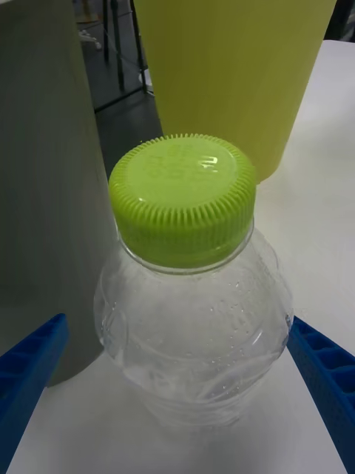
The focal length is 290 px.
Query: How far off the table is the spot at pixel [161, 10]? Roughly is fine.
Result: around 23cm
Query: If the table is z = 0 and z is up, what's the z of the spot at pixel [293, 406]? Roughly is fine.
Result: around 0cm
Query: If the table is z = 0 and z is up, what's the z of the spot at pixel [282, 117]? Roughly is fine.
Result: around 10cm
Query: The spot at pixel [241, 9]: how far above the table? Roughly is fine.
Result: around 21cm
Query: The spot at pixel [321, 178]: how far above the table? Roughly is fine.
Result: around 0cm
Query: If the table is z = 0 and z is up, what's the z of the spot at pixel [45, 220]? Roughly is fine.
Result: around 19cm
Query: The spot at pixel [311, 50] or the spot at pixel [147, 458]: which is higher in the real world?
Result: the spot at pixel [311, 50]
